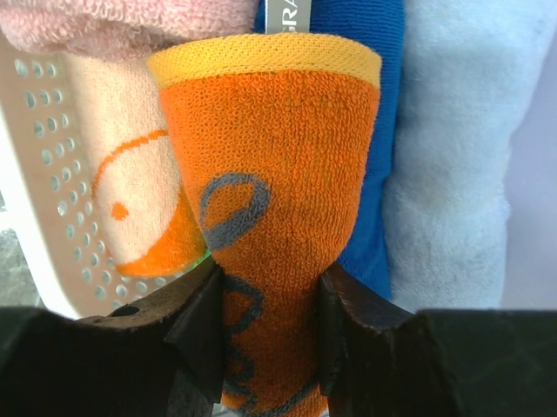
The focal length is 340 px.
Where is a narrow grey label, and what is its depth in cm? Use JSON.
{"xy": [285, 15], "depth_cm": 10.3}
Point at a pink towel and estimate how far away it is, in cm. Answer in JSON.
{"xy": [107, 29], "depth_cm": 10.0}
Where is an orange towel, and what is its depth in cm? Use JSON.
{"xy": [271, 113], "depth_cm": 8.9}
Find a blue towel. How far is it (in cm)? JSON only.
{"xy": [370, 22], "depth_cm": 12.6}
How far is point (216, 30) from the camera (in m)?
0.10
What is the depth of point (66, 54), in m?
0.15
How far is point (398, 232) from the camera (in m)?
0.16
